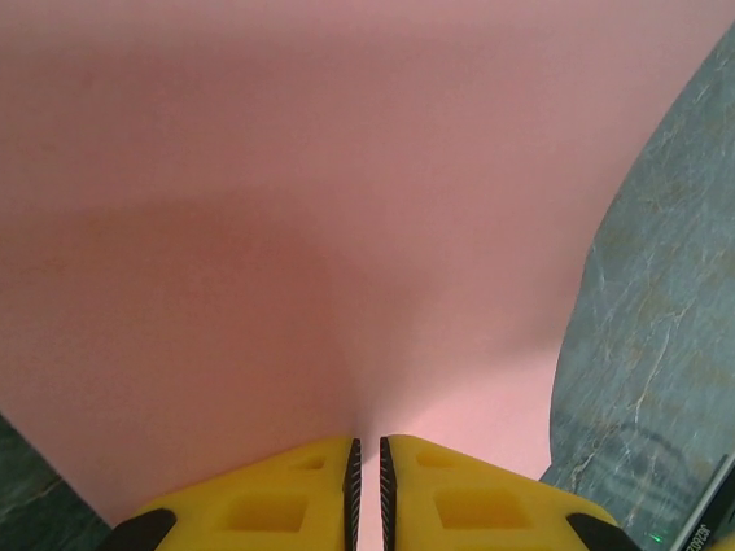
Operator: Give the depth of the sheet near 345,151 relative to the camera. Use a full sentence.
Robot: The sheet near 345,151 is at a depth of 0.080 m.
Operator: I want to know how far the surface at 248,176 is from the camera. Use a full sentence.
Robot: The distance between the lens and the surface at 248,176 is 0.071 m.
Operator: If I'm looking through this camera, how far away is the surface at 122,410? Use a full sentence.
Robot: The camera depth at the surface at 122,410 is 0.067 m.
Operator: what depth is the surface at 297,109 at
Use a full sentence.
Robot: The camera depth at the surface at 297,109 is 0.073 m.
Operator: the surface at 88,101 or the surface at 541,315 nearer to camera
Use a full sentence.
Robot: Depth-wise, of the surface at 88,101 and the surface at 541,315, the nearer is the surface at 88,101.
Operator: Tell me which of the surface at 213,370 and the surface at 704,367 sits nearer to the lens. Use a full sentence.
Robot: The nearer to the camera, of the surface at 213,370 and the surface at 704,367, is the surface at 213,370.
